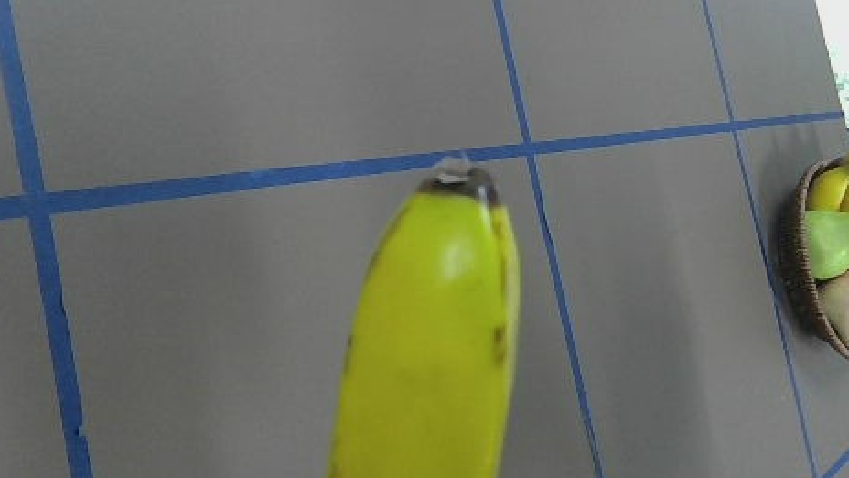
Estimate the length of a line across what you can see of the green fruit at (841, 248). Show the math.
True size ≈ 6.6 cm
Edges: (841, 213), (841, 273)
Size in the image = 273 − 213 = 60 px
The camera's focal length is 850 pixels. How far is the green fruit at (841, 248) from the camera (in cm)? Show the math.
Distance = focal length × true size / size in the image = 850 × 6.6 / 60 = 93.5 cm
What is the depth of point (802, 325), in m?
0.96
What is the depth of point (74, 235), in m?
0.40
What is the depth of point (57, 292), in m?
0.39
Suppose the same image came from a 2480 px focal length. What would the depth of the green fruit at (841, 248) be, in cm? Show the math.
Distance = focal length × true size / size in the image = 2480 × 6.6 / 60 = 272.8 cm
